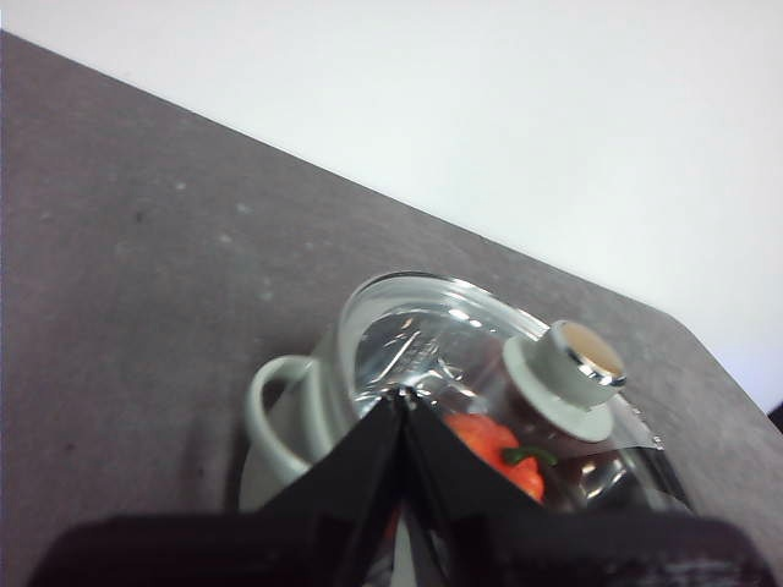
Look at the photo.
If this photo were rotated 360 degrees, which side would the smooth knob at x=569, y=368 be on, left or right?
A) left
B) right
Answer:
B
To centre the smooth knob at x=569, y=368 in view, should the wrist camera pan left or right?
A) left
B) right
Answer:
B
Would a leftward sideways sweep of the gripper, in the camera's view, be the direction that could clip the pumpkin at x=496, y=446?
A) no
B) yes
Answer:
A
